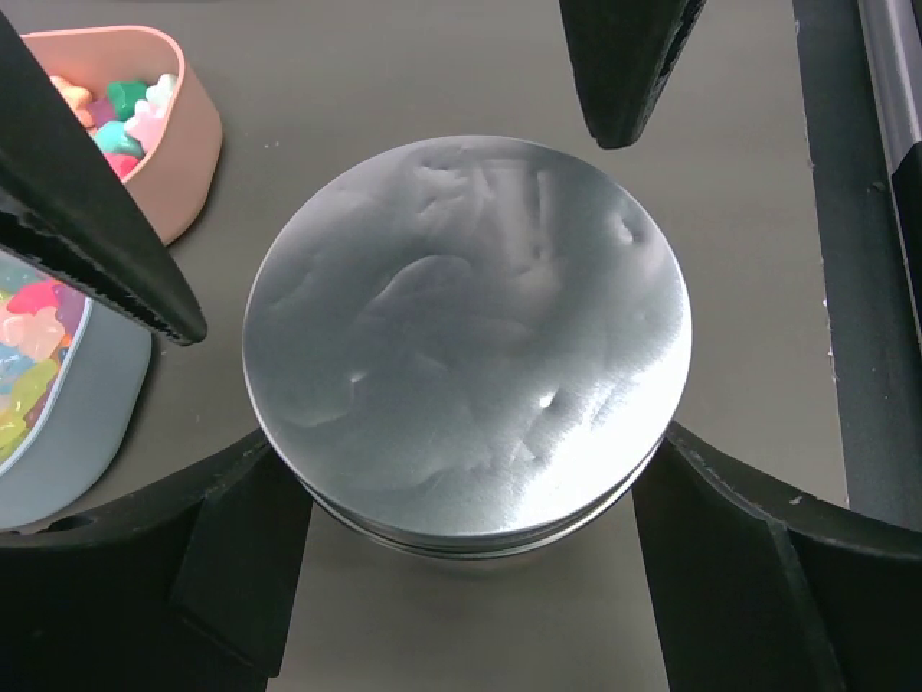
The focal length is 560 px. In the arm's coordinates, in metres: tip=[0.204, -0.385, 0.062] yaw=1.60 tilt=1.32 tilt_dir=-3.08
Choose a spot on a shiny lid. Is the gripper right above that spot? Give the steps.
Shiny lid: at (468, 325)
Spot straight below the gripper: (472, 419)
Error right in the picture ~ 0.007 m
Error up in the picture ~ 0.000 m
Picture right, in the arm's axes = (cos(yaw), sin(yaw)) = (cos(1.60), sin(1.60)) = (-0.029, 1.000)
Picture up, in the arm's axes = (-sin(yaw), cos(yaw)) = (-1.000, -0.029)
Move = error right * picture right + error up * picture up = 0.007 * (-0.029, 1.000) + 0.000 * (-1.000, -0.029) = (0.000, 0.007) m
Target = tip + move = (0.204, -0.385) + (0.000, 0.007) = (0.204, -0.378) m
Distance to move = sqrt(0.000**2 + 0.007**2) = 0.007 m
Lined up (within 0.02 m)? 0.007 < 0.02, so yes
